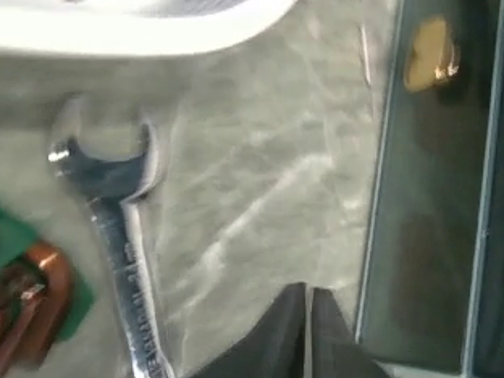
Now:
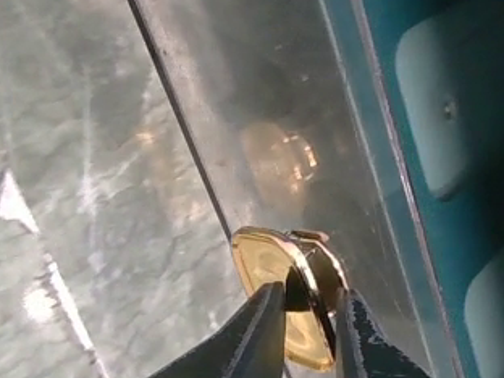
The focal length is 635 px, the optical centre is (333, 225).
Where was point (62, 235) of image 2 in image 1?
[374, 9]
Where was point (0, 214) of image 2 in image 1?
out of view
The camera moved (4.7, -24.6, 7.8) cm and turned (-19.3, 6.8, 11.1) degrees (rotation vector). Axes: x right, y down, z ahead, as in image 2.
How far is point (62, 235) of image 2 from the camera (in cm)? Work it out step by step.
Same point in image 1: (374, 9)
Lens distortion: small
With the camera's turn undone = (374, 9) rotated by (19.3, -6.8, -11.1) degrees = (224, -270)
Shift in y = -270 - 235 = -505 px
Pixels from centre = -270 - 225 = -495 px
Depth = (focal length × move down - pixels from centre × move ahead) / shift = (635 × (-24.6) - (-495) × 7.8) / (-505) = (-15621 - (-3861)) / (-505) = -11760 / (-505) = 23.3 cm
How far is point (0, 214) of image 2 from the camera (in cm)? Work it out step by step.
Same point in image 1: out of view, so can't triangulate
Depth by eye ≈ 21.7 cm
